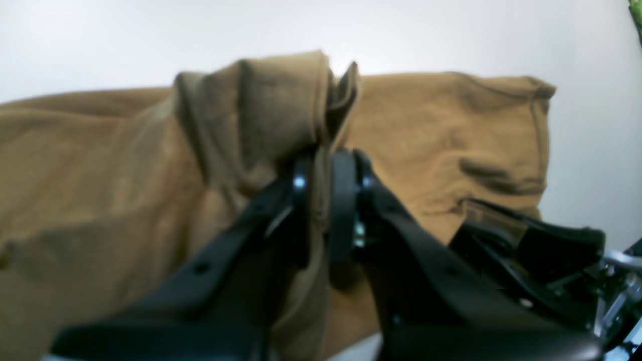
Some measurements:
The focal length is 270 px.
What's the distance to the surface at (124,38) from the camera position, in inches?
5.6 in.
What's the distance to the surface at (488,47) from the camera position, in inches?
9.7 in.
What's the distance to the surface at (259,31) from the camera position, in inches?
6.7 in.
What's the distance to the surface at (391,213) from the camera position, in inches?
3.3 in.
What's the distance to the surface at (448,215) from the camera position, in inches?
8.1 in.
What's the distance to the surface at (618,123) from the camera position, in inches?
13.0 in.
